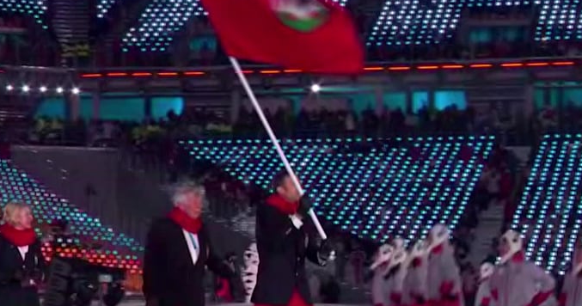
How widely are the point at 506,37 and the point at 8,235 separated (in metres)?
37.5

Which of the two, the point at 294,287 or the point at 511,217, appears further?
the point at 511,217

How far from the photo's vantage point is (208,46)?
165ft

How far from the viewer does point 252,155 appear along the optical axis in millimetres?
42894

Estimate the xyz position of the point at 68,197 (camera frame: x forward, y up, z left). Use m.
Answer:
(40.89, -1.12, 5.64)

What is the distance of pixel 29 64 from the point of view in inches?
1909

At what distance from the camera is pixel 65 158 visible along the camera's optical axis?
4247 centimetres

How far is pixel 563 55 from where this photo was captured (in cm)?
4630

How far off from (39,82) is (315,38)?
1340 inches

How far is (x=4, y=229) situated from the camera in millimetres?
12494

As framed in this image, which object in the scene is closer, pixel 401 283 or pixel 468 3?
pixel 401 283

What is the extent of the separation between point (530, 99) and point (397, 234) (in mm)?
12075

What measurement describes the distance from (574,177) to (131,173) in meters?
11.3

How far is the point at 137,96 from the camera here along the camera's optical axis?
169 feet

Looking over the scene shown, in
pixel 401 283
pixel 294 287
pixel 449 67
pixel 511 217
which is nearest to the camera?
pixel 294 287

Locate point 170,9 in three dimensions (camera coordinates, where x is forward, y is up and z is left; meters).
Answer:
(52.20, 4.65, 3.88)

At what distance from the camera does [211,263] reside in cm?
1275

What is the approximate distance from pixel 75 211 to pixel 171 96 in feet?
40.8

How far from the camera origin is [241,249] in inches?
1471

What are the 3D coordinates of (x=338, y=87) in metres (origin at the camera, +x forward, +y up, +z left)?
(50.64, 2.05, -1.48)

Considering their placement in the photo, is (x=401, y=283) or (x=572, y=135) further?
(x=572, y=135)

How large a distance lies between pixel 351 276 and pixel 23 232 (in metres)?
22.5

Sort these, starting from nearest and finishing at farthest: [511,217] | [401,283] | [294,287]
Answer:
[294,287] < [401,283] < [511,217]
